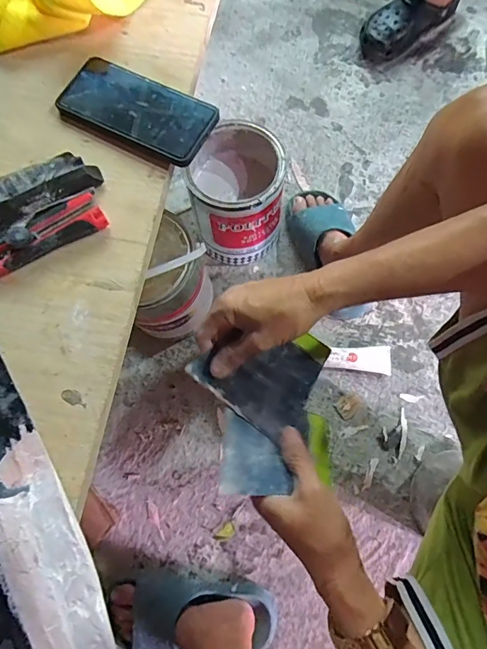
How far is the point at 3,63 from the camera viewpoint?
48.6cm

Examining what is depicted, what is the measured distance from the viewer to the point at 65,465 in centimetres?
35.7

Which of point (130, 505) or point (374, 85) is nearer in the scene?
point (130, 505)

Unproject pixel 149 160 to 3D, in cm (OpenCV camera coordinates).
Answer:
(-9.8, -17.2, 44.5)

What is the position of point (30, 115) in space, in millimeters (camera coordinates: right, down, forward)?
(-233, -229, 465)

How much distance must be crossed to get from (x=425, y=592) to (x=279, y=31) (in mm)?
1144

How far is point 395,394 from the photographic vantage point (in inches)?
29.98

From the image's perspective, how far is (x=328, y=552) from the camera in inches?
12.77

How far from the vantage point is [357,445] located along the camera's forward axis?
743 millimetres

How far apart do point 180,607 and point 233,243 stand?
1.930 ft

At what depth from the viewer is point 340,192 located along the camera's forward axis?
885 millimetres

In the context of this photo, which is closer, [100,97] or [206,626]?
[100,97]

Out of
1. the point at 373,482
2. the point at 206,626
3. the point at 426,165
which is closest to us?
the point at 426,165

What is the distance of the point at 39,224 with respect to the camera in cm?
40.8

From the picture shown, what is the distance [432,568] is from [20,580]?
38.4 centimetres

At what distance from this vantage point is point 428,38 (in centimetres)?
97.3

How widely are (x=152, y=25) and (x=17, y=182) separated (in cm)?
25.1

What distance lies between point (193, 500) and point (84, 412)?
17.06 inches

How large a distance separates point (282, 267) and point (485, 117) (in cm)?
51.0

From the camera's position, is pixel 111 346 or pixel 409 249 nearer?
pixel 409 249

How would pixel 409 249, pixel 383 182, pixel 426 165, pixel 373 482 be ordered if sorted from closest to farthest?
1. pixel 409 249
2. pixel 426 165
3. pixel 373 482
4. pixel 383 182

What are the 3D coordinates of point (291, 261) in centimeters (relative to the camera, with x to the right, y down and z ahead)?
(9.5, -12.6, 84.4)

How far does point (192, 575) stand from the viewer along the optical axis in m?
0.702
